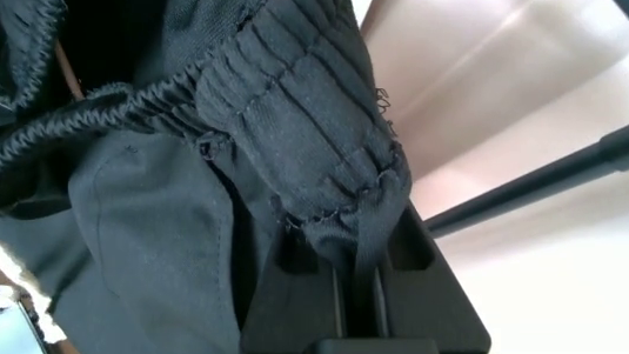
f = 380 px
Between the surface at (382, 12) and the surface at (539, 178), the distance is 335 millimeters.
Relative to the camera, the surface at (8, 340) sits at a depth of 718 millimeters.
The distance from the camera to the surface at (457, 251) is 671 millimeters.
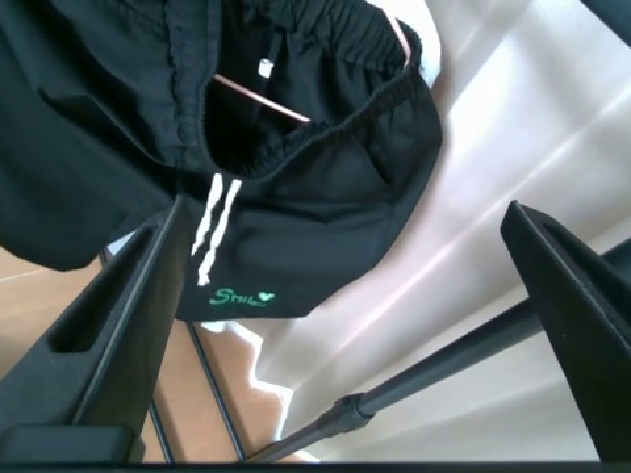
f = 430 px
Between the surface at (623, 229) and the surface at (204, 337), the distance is 1068 millimeters.
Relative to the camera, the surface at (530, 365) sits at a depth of 527 millimeters.
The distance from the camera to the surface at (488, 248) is 506 millimeters.
